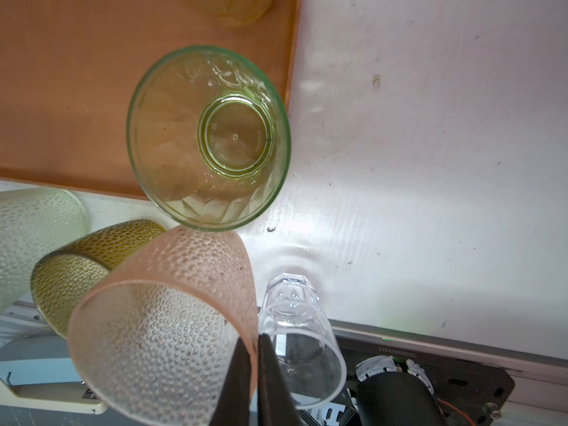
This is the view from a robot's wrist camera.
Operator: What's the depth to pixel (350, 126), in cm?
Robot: 17.4
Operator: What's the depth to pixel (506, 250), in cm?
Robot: 20.5
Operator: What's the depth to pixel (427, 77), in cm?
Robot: 16.6
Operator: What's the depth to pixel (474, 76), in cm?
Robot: 16.7
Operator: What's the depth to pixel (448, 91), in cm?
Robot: 16.9
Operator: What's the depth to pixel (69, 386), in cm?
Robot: 22.3
